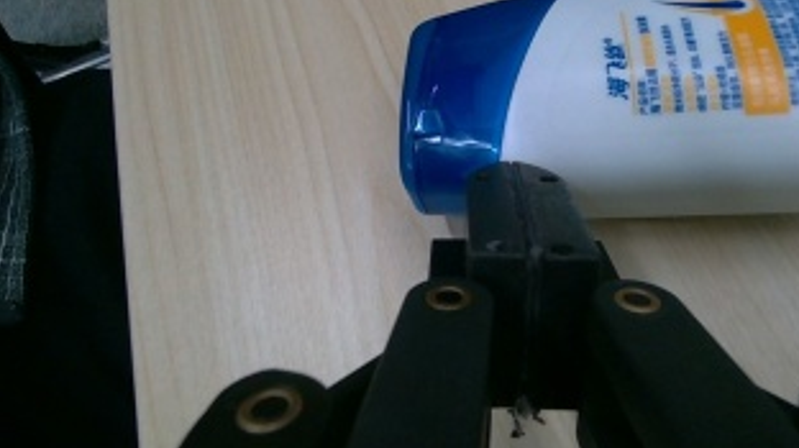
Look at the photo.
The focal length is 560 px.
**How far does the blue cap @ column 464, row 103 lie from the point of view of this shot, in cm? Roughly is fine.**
approx. 12 centimetres

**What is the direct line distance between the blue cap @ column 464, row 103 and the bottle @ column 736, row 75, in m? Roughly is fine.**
approx. 0.05 metres

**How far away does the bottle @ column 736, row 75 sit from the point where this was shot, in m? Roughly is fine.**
approx. 0.11 metres

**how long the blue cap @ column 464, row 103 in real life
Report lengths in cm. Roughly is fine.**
approx. 5 centimetres

